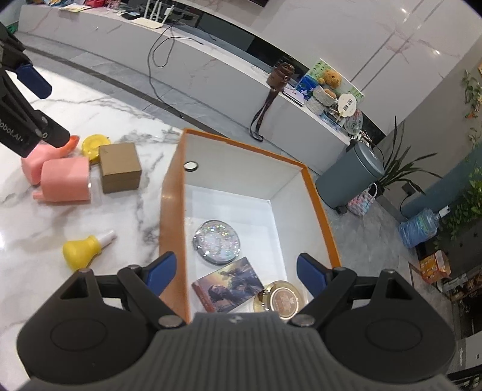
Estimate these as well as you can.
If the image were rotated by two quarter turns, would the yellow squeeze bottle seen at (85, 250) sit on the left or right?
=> Right
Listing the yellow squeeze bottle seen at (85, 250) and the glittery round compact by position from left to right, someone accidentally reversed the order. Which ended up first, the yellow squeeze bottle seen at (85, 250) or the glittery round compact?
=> The glittery round compact
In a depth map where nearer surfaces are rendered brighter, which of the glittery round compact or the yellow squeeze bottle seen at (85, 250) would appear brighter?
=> The yellow squeeze bottle
